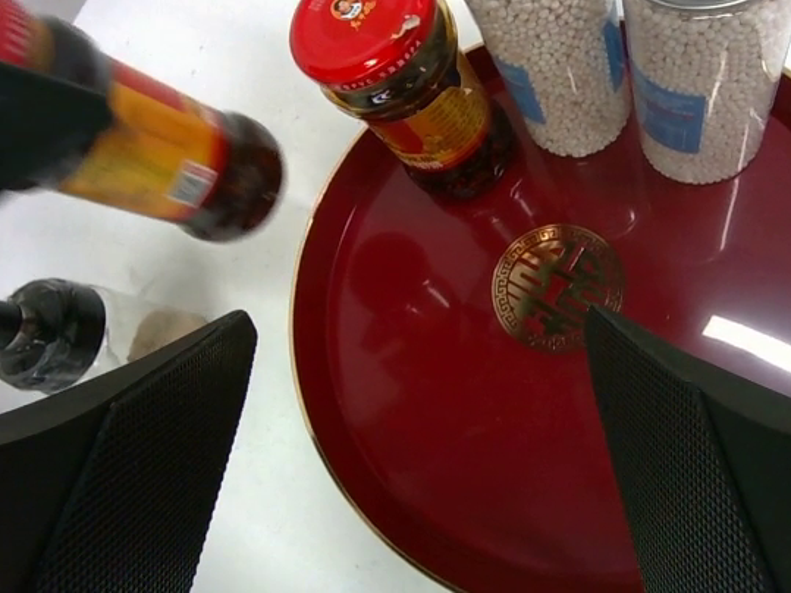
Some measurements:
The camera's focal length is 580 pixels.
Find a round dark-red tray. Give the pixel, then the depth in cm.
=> column 451, row 454, 30.1 cm
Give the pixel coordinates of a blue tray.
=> not found
